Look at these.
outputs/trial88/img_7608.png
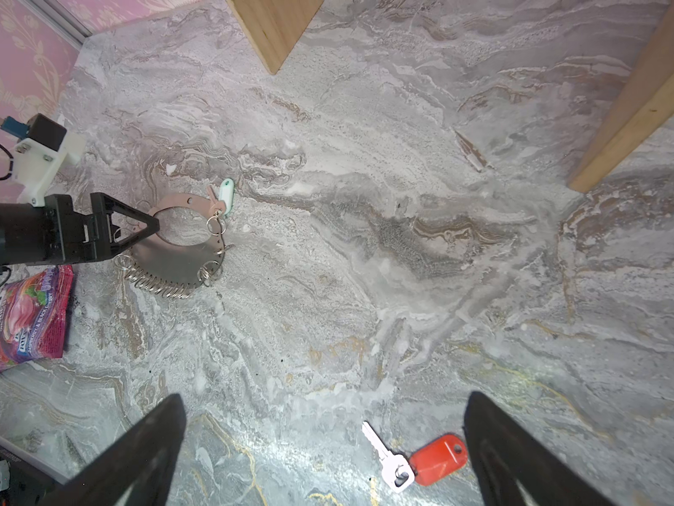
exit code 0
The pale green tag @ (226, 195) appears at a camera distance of 14.5 inches.
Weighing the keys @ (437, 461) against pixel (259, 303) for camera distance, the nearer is the keys @ (437, 461).
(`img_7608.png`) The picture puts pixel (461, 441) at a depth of 9.3 inches.
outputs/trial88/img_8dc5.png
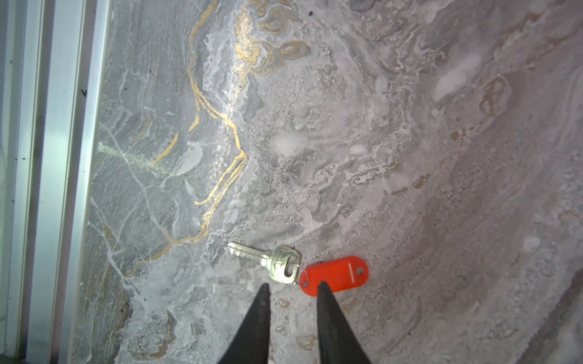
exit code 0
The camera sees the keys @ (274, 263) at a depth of 5.9 inches.
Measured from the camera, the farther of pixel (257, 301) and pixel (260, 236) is pixel (260, 236).
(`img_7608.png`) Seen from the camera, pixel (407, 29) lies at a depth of 13.8 inches.
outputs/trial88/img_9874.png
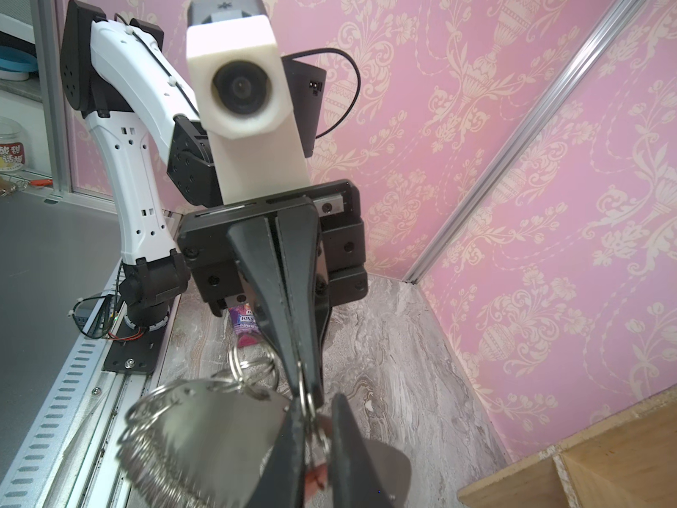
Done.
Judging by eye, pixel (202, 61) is 3.7 inches from the camera.
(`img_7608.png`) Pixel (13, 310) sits 15.1 inches from the camera.
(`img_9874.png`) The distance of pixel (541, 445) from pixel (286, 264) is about 30.0 inches.
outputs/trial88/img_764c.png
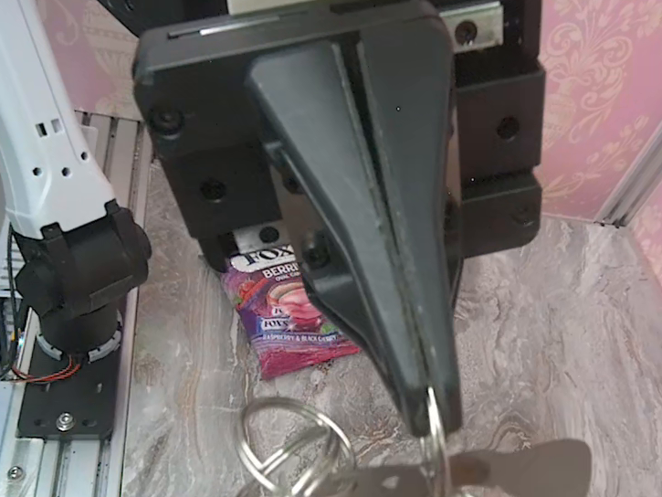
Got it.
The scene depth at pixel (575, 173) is 37.4 inches.
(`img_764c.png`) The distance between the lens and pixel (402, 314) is 4.3 inches.
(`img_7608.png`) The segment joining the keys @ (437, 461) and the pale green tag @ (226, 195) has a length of 13.7 inches.
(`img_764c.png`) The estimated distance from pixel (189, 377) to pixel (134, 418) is 2.4 inches.
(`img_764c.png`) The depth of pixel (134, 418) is 21.9 inches.
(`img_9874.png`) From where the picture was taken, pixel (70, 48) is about 11.8 inches away.
